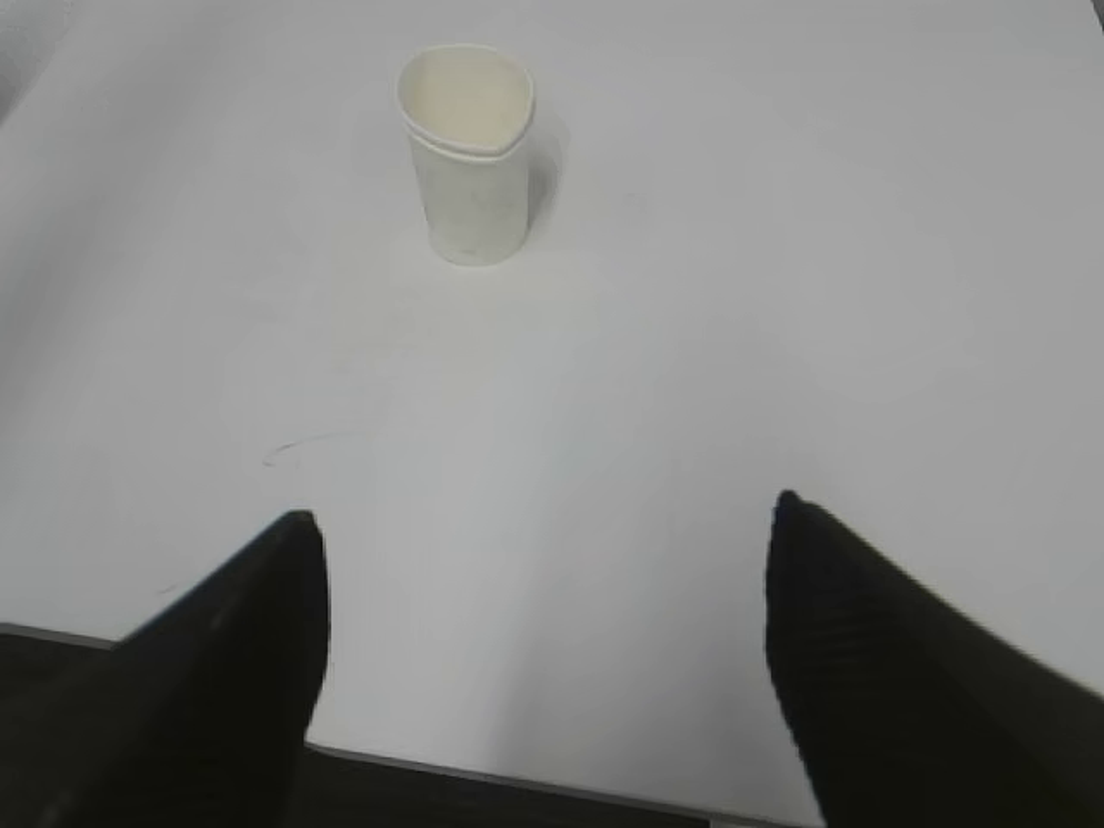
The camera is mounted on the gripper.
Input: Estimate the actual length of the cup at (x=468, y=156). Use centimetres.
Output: ~10.7 centimetres
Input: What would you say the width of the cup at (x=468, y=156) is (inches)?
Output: ~2.2 inches
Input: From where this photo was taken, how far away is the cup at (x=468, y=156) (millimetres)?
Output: ~381 millimetres
